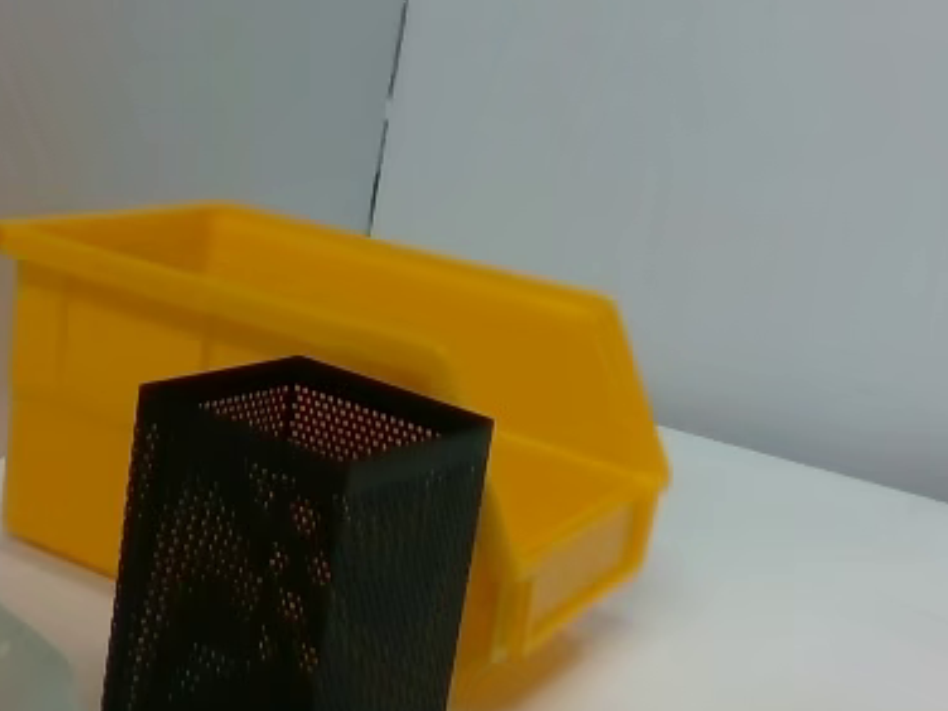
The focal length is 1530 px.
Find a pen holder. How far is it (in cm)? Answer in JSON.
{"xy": [301, 508], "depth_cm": 37.9}
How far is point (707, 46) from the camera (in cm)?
84.2
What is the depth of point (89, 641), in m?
0.499
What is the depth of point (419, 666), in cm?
42.2
